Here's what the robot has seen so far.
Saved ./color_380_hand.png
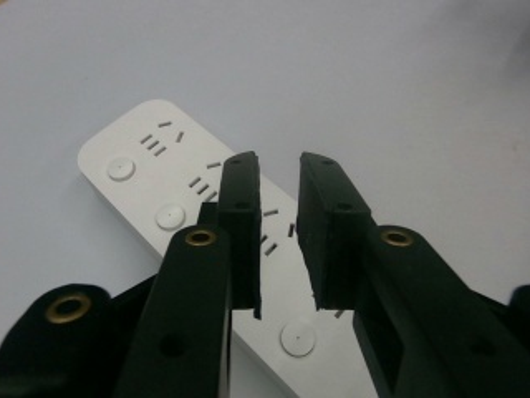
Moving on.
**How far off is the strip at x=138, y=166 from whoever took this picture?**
7.6 in

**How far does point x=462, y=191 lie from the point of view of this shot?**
8.9 in

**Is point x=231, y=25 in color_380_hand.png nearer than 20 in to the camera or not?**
Yes

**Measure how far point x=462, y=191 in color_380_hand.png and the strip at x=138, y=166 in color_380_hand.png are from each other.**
7.7 in

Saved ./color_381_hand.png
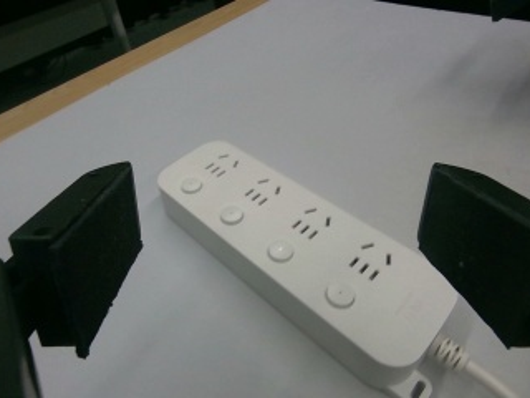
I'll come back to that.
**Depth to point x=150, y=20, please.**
70.9 in

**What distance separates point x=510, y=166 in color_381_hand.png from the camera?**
11.6 in

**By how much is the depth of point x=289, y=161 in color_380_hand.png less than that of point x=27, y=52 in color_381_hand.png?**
44.3 in

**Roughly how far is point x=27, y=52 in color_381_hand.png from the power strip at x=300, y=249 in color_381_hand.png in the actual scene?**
63.4 in

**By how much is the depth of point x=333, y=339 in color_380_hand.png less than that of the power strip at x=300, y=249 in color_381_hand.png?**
2.2 in

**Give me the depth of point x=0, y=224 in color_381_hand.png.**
10.9 in

